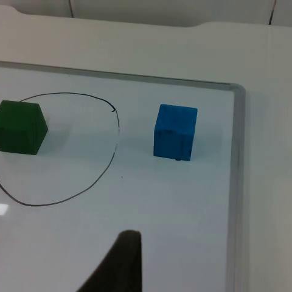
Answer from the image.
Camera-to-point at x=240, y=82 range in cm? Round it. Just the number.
61
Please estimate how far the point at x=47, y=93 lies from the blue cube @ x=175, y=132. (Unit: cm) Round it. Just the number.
24
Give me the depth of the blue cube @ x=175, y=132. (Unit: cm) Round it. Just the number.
46
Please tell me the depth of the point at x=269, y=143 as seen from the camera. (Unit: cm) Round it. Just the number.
51
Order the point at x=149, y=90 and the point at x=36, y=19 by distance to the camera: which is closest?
point at x=149, y=90
